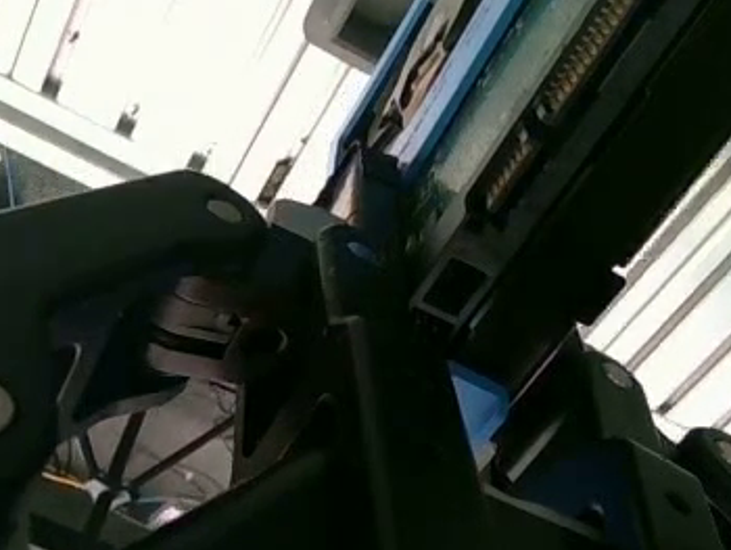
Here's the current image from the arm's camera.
**Question:** What is the distance between the camera and the spot at (46, 247) in cm?
**Answer:** Maybe 9.0 cm.

**Question:** distance camera the spot at (268, 318)
Report lengths in cm.
**Answer:** Around 11.2 cm.

**Question:** Range to the spot at (525, 224) in cm?
**Answer:** Maybe 11.0 cm.

**Question:** Length of the straight line joining the spot at (247, 287) and the spot at (46, 247) in cm?
**Answer:** Best guess: 2.8 cm.

**Question:** Range to the spot at (498, 283) in cm?
**Answer:** Depth: 11.4 cm.

**Question:** Hey, which is nearer the camera, the spot at (247, 287) or the spot at (416, 488)?
**Answer:** The spot at (416, 488) is closest.

**Question:** Range to the spot at (431, 429) in cm?
**Answer:** The spot at (431, 429) sits about 8.6 cm away.

**Question:** Distance, the spot at (431, 429) to the spot at (416, 488) in cm?
**Answer:** Around 1.0 cm, point to point.

